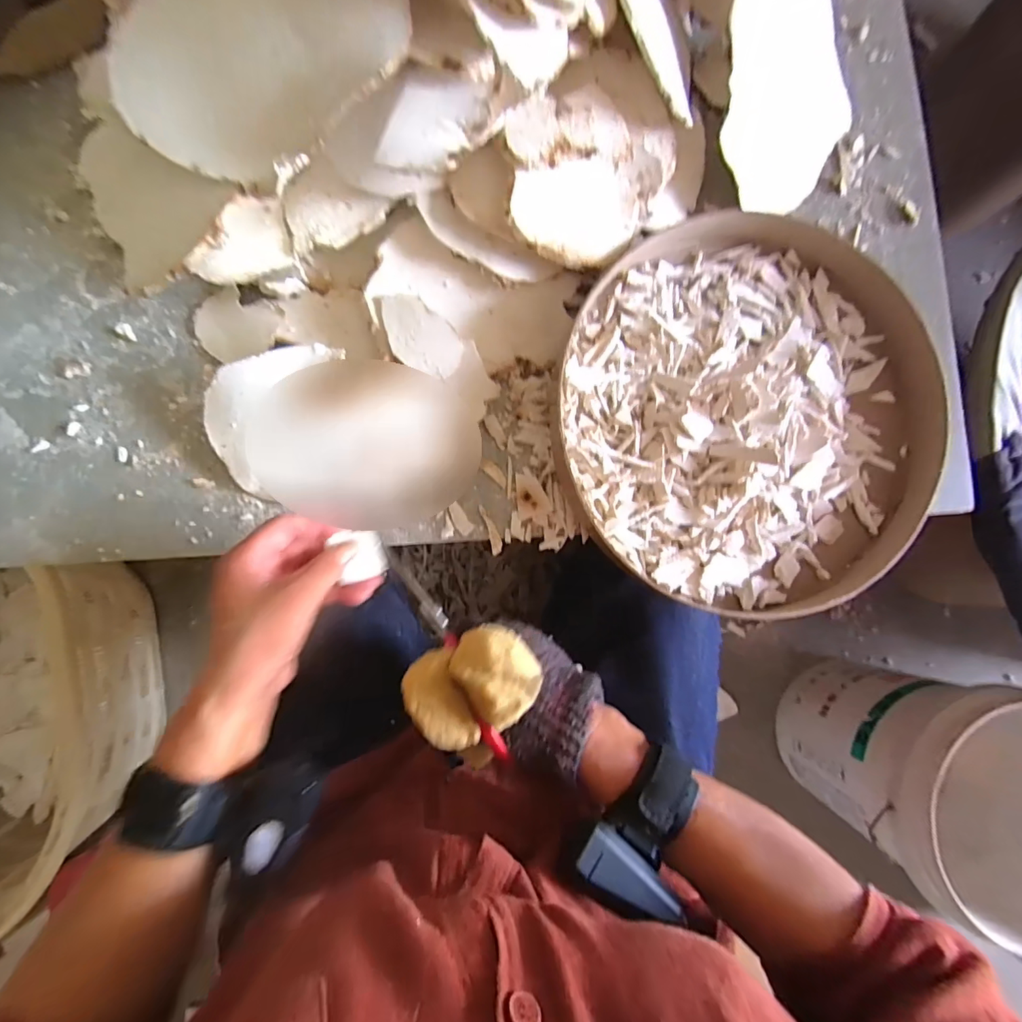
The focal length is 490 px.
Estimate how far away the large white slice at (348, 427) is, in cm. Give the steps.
Endpoints: (206, 434), (482, 443)
True size ~ 21.3 cm
Size in the image = sqrt((482 - 206)**2 + (443 - 434)**2) = 276 px
Distance from the camera = focal length * true size / size in the image = 490 * 21.3 / 276 = 37.8 cm
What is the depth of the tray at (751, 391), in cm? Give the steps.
Endpoints: (751, 213), (751, 621)
True size ~ 32.5 cm
Size in the image = 621 - 213 = 408 px
Distance from the camera = focal length * true size / size in the image = 490 * 32.5 / 408 = 39.0 cm
